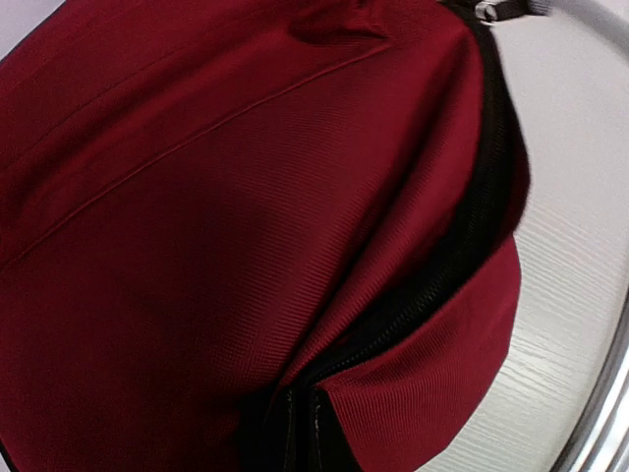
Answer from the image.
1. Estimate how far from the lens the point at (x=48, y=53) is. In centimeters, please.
19.4 cm
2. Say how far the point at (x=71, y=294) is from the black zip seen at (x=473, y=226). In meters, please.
0.234 m
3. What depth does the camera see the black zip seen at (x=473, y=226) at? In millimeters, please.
168 mm
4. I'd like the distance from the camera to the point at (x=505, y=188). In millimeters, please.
179 mm
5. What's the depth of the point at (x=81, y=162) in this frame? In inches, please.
7.2 in
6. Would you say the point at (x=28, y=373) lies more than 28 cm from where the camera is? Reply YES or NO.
NO
